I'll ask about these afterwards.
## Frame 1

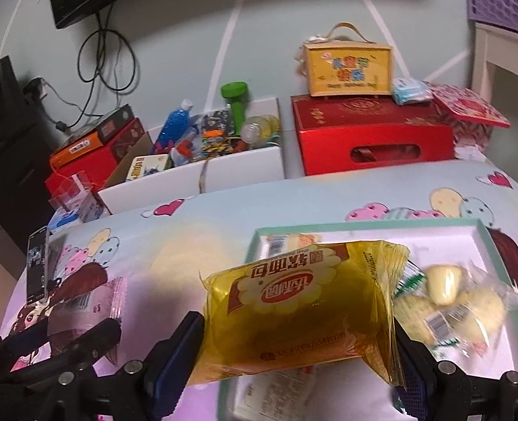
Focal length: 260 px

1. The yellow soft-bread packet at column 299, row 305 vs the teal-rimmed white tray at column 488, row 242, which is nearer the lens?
the yellow soft-bread packet
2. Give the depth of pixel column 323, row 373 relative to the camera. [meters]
about 0.192 m
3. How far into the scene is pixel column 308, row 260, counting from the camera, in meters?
about 0.097 m
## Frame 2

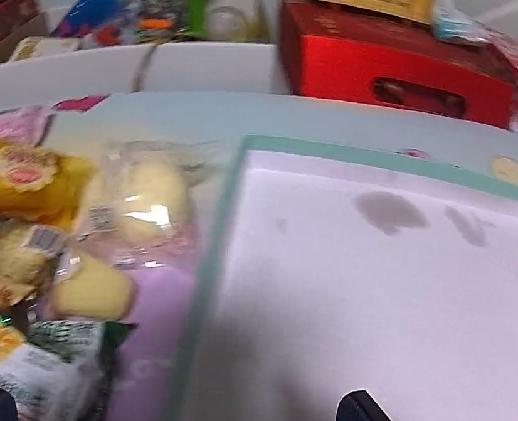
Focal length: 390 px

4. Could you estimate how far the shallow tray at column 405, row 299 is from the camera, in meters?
about 0.218 m
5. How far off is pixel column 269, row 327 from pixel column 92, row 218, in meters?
about 0.119 m
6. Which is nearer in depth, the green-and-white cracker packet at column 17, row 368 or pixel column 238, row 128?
the green-and-white cracker packet at column 17, row 368
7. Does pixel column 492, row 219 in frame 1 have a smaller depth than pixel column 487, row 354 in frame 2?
no
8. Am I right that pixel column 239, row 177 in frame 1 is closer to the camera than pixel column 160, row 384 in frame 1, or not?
no
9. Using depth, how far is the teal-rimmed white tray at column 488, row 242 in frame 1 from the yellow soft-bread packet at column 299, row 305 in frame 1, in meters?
about 0.285 m
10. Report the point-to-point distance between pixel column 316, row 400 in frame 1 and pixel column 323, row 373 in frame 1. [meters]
about 0.027 m
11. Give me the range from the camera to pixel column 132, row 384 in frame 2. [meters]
about 0.166 m
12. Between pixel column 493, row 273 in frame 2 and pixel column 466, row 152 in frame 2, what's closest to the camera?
pixel column 493, row 273 in frame 2
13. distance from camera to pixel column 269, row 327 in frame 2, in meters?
about 0.198 m
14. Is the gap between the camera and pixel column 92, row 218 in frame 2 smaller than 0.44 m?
yes
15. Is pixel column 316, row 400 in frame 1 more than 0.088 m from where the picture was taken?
yes
